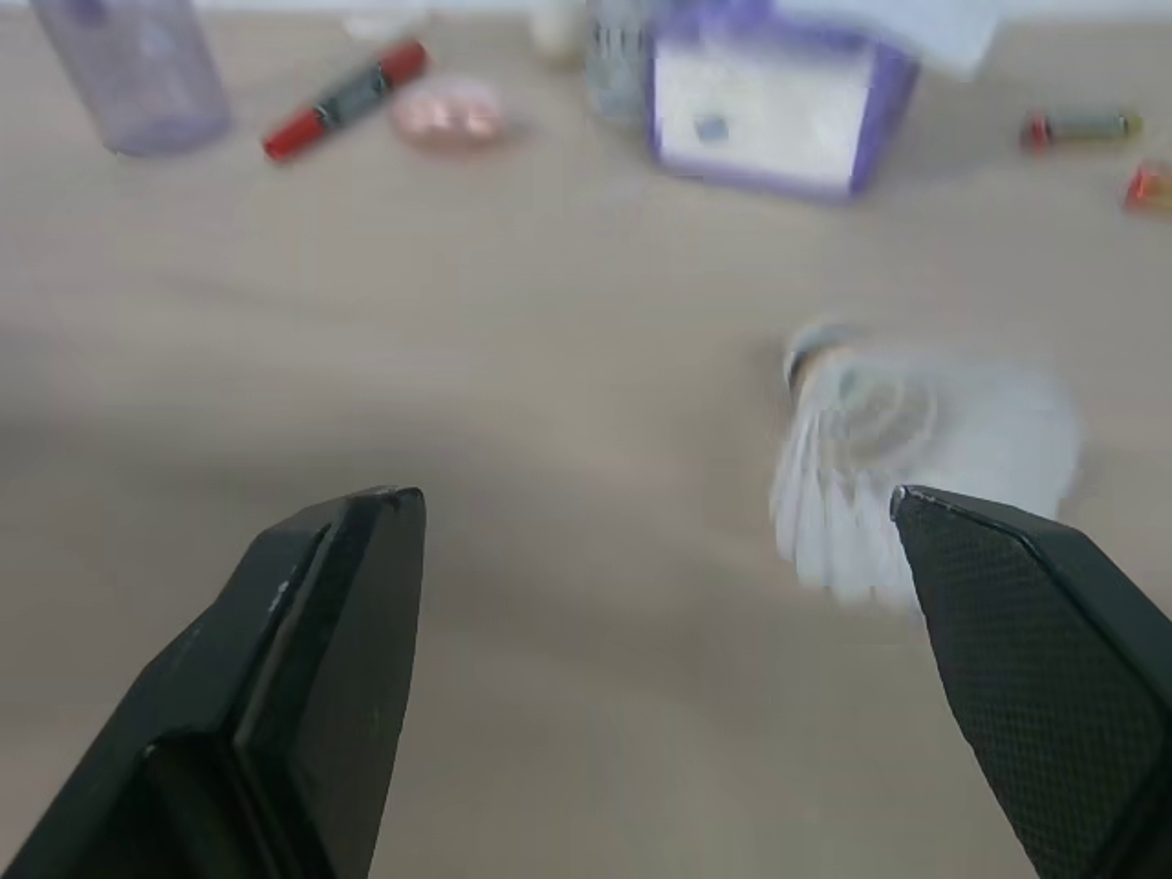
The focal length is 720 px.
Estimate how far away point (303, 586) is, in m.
0.065
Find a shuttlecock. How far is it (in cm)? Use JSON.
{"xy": [892, 416], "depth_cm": 19.0}
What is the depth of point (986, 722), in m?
0.079
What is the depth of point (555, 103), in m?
0.356
